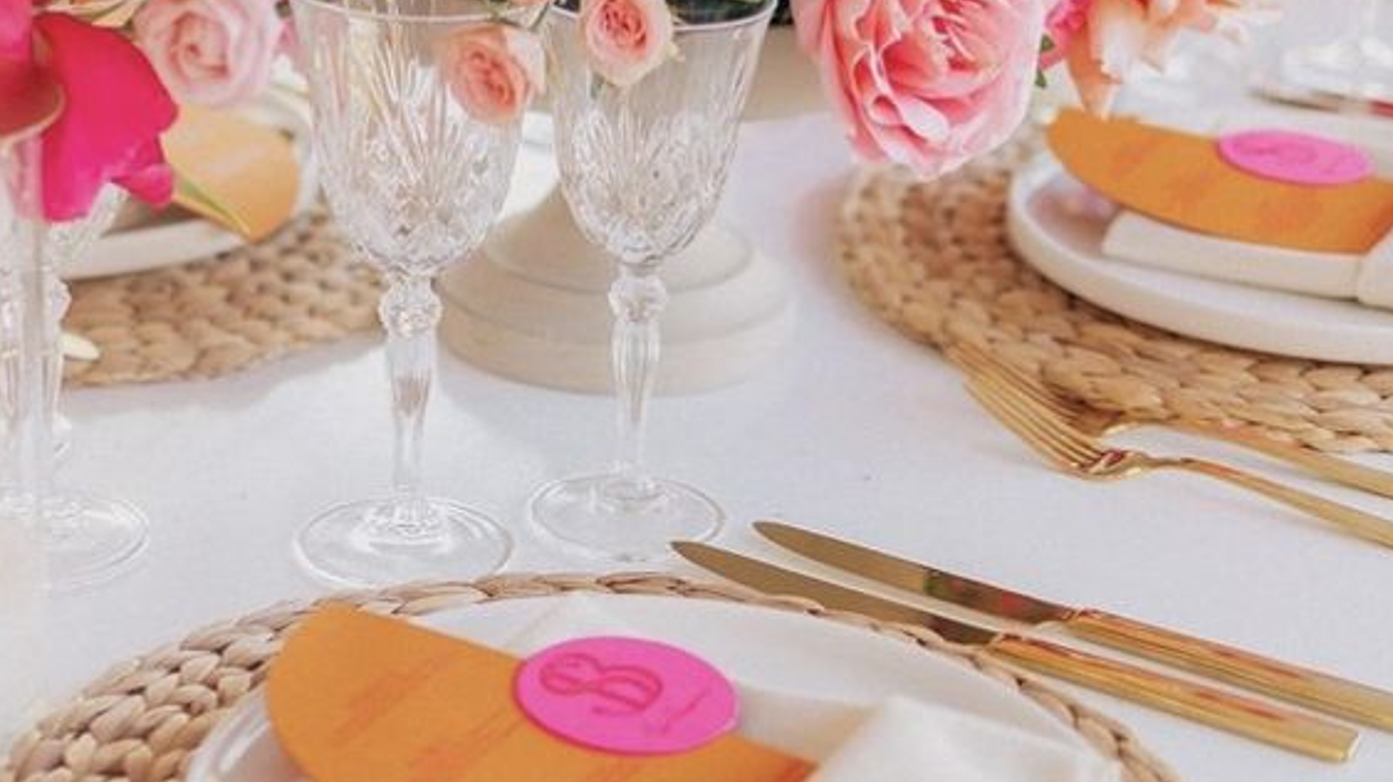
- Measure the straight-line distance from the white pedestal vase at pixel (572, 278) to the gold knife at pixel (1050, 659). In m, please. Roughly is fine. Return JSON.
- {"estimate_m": 0.3}
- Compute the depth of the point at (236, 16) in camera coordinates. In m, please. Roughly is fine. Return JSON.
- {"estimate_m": 1.4}
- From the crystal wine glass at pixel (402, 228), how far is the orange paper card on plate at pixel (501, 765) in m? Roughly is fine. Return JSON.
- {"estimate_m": 0.3}
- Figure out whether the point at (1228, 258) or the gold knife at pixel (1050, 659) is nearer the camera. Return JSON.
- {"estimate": "gold knife at pixel (1050, 659)"}
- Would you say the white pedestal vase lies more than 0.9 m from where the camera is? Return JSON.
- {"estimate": true}
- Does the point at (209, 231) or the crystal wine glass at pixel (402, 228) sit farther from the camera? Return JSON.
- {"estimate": "point at (209, 231)"}
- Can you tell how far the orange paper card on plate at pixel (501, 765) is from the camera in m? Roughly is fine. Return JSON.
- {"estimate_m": 1.2}
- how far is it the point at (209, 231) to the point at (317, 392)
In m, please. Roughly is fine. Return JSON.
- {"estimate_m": 0.1}
